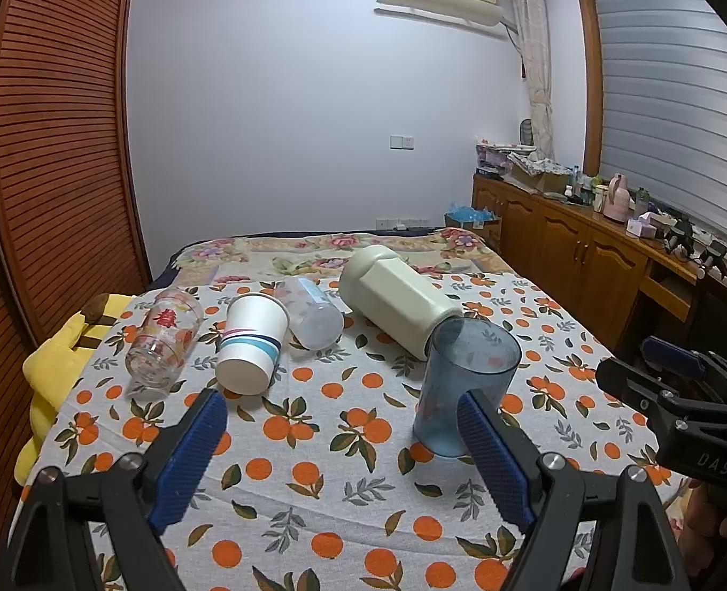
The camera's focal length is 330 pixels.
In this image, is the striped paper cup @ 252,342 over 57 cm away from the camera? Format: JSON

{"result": false}

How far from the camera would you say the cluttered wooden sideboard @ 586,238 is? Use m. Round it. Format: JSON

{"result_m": 1.31}

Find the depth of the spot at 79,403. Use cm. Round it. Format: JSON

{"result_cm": 23}

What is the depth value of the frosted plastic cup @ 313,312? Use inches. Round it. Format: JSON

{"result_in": 13}

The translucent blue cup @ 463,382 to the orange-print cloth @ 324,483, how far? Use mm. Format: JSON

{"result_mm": 124}

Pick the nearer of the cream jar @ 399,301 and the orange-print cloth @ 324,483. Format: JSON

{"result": "orange-print cloth"}

